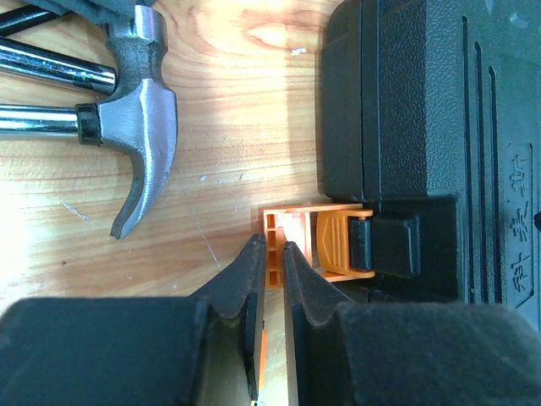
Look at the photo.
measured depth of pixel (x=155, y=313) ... 1.3 inches
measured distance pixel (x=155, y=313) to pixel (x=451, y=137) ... 4.7 inches
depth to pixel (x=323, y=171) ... 6.7 inches
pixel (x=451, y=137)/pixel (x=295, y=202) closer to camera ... Pixel (x=451, y=137)
